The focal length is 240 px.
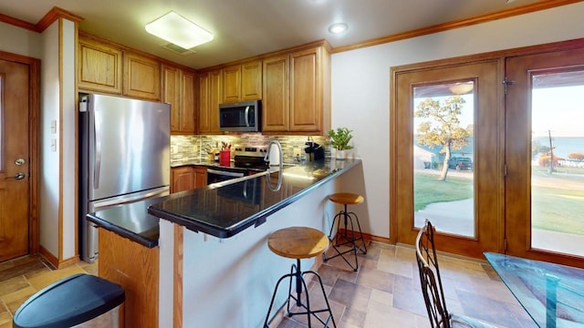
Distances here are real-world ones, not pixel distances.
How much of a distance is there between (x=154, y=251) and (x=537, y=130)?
3231 mm

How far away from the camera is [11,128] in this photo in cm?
255

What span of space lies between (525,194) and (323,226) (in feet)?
6.47

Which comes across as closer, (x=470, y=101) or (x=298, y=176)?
(x=298, y=176)

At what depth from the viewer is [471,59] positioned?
2525 millimetres

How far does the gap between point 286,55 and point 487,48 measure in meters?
2.21

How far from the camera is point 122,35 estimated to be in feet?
9.28

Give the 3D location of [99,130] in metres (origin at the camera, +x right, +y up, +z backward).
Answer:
(-1.94, 0.34, -2.47)

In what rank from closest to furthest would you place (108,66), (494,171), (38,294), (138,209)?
(38,294) → (138,209) → (494,171) → (108,66)

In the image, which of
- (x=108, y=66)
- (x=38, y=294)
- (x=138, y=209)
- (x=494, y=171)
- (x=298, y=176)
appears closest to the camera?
(x=38, y=294)

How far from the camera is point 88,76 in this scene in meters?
2.78

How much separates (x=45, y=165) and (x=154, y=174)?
3.41 feet

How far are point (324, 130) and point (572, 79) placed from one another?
7.61 feet

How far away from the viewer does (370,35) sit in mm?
2844

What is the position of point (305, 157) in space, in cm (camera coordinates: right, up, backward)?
(19, 10, -348)

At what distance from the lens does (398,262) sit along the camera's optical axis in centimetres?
254

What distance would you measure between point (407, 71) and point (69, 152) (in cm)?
369

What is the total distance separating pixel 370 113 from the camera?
3.05m

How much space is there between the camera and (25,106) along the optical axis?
2.63 m

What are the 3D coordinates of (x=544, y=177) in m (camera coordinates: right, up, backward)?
(2.38, -0.12, -2.31)

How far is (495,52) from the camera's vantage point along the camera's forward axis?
7.96 feet

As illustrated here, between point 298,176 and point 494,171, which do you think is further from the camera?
point 494,171
